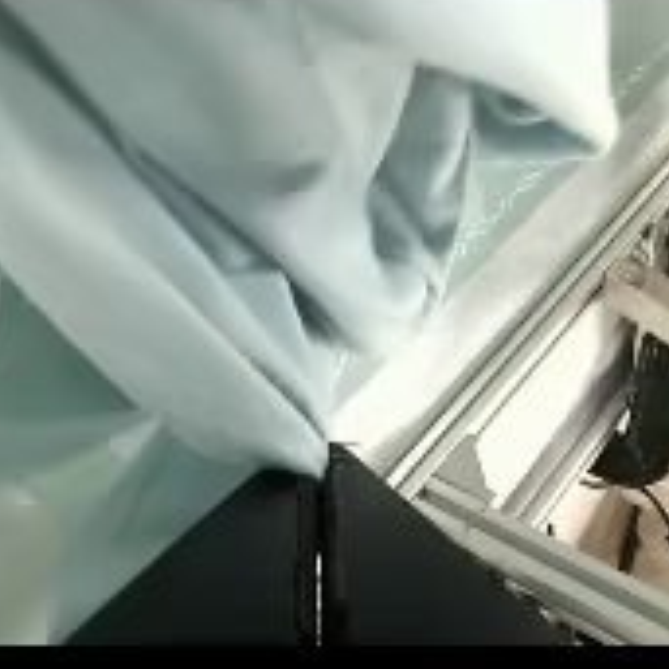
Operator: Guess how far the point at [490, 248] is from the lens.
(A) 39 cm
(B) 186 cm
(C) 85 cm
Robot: A
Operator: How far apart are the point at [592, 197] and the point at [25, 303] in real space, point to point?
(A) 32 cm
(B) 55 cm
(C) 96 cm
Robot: A
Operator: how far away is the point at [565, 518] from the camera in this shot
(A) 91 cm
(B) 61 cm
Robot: B
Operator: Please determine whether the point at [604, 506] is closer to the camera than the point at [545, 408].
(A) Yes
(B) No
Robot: B
